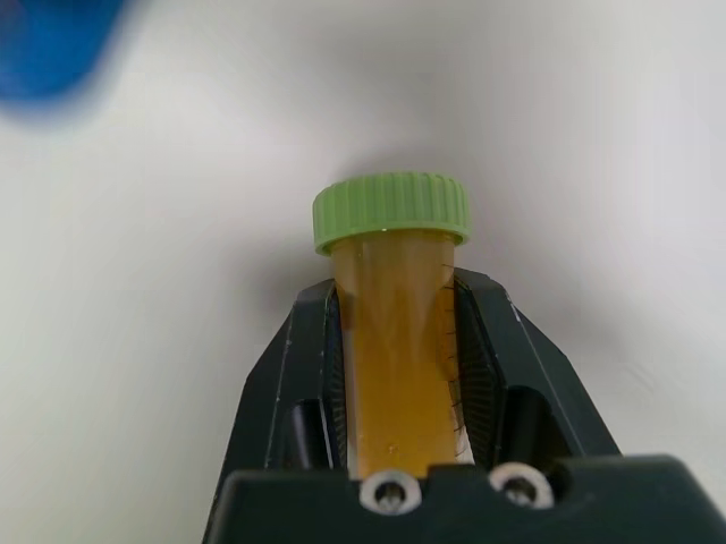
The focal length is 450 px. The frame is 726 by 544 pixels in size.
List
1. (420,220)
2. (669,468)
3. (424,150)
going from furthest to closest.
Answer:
(424,150) > (420,220) > (669,468)

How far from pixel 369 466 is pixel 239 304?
0.155ft

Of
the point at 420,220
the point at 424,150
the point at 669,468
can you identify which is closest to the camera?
the point at 669,468

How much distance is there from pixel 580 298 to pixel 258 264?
79mm

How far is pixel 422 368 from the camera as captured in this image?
84mm

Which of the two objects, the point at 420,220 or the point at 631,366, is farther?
the point at 631,366

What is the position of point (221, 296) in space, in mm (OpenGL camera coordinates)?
(-32, -6, -107)

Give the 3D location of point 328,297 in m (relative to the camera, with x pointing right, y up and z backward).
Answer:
(-0.005, -0.006, -0.088)

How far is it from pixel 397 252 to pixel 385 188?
0.040ft

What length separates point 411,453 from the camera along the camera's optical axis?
0.273 ft

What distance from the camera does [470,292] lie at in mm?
85

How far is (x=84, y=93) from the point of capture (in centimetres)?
11.0

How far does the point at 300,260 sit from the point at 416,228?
0.035 meters

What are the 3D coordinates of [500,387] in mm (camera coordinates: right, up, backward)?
(21, -17, -65)

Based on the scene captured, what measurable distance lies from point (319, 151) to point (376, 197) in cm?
3.2

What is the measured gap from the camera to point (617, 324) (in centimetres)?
11.0

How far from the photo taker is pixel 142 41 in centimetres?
11.1

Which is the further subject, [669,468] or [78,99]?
[78,99]

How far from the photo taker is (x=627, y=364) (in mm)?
110

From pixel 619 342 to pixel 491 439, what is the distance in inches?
2.42

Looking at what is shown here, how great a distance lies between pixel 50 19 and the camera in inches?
4.11

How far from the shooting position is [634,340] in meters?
0.111

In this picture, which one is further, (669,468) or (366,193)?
(366,193)
